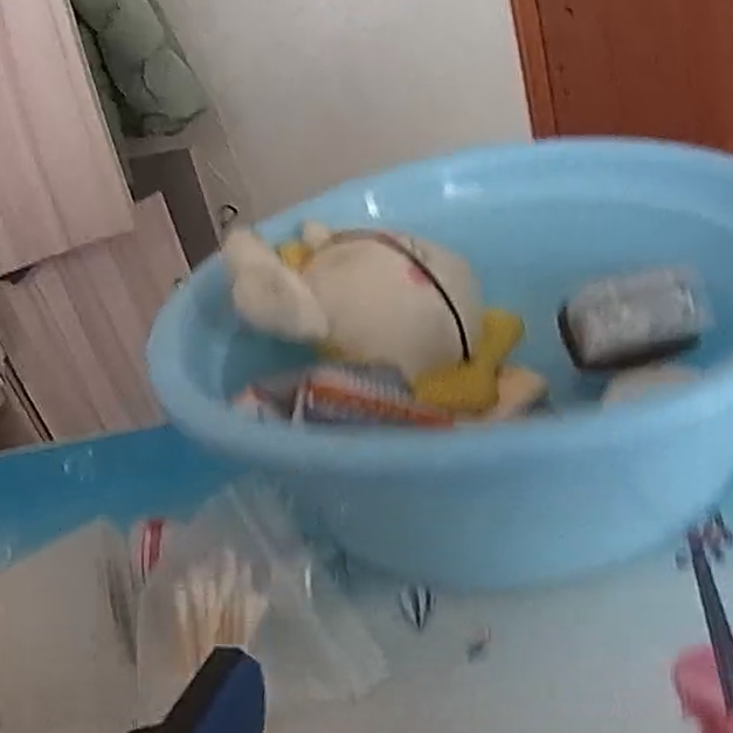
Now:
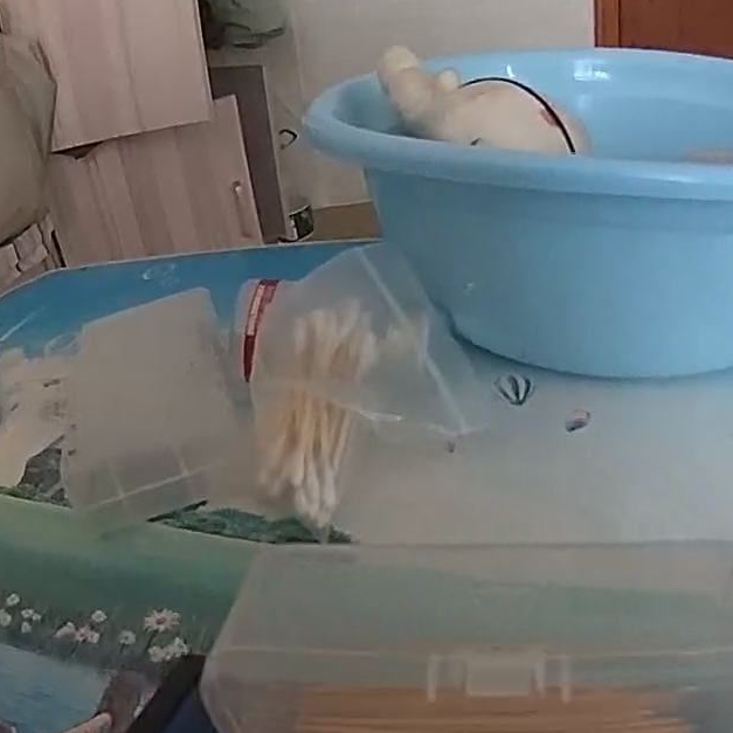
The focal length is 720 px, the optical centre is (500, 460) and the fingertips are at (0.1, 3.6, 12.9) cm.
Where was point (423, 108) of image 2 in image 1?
[269, 311]
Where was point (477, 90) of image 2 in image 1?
[336, 255]
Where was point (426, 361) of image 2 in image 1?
[309, 614]
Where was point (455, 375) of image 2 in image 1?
[339, 626]
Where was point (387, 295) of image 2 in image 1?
[262, 541]
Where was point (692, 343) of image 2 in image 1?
[597, 536]
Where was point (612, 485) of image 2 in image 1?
[511, 728]
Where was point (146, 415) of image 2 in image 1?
[61, 694]
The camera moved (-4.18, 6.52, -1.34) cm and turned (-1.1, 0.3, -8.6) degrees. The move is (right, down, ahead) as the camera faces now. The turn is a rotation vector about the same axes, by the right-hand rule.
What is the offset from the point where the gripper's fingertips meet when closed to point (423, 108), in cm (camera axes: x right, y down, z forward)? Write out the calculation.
In image 1: (269, 311)
Lens distortion: too large to triangulate
Depth ≈ 24.5 cm
Right of the camera ≈ -2.9 cm
Down from the camera ≈ -13.2 cm
Offset = (right, down, depth) - fingertips = (-2.9, -13.2, 24.5) - (0.1, 3.6, 12.9) = (-3.0, -16.8, 11.6) cm
Between the fingers? no
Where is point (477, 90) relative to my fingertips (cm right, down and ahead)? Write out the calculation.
In image 1: (336, 255)
Lens distortion: too large to triangulate
Depth ≈ 28.2 cm
Right of the camera ≈ -1.0 cm
Down from the camera ≈ -16.0 cm
Offset = (right, down, depth) - fingertips = (-1.0, -16.0, 28.2) - (0.1, 3.6, 12.9) = (-1.1, -19.6, 15.3) cm
Between the fingers? no
